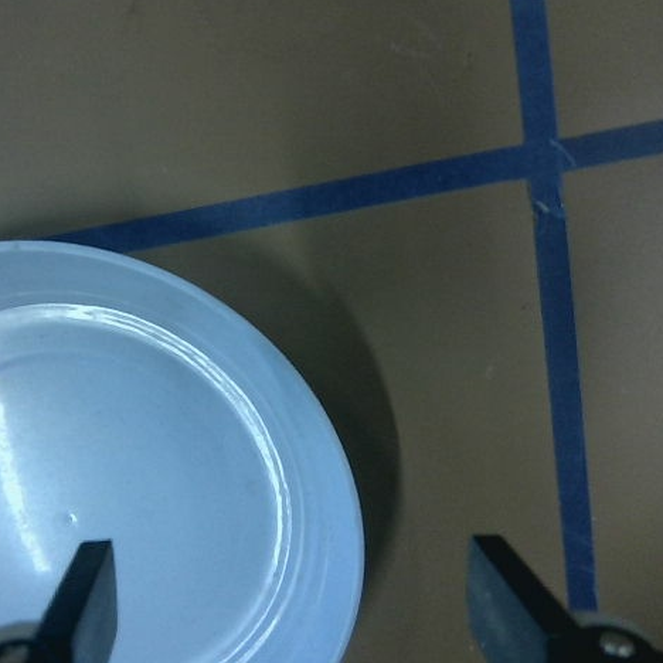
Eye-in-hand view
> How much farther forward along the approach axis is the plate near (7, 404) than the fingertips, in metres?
Along where the gripper points, the separation between its tips and the plate near (7, 404) is 0.064 m.
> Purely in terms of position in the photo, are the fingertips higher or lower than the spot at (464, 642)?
The fingertips are higher in the photo.
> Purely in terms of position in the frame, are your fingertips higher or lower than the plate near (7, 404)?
In the frame, the fingertips appear lower than the plate near (7, 404).
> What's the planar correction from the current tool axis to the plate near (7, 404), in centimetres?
The sideways and vertical offset from the gripper's axis to the plate near (7, 404) is 9.1 cm to the left and 2.5 cm up.
